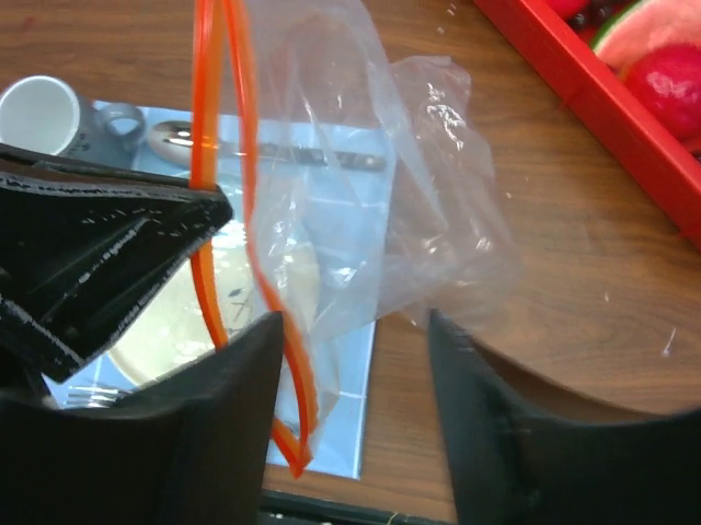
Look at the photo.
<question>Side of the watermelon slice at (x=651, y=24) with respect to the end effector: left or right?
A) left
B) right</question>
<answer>B</answer>
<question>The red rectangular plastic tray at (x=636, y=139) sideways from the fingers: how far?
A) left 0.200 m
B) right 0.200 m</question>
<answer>B</answer>
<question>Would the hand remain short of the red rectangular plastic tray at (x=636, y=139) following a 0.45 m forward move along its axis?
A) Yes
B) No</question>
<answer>B</answer>
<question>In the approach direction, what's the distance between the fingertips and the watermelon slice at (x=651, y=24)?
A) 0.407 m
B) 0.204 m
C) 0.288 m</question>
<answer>C</answer>
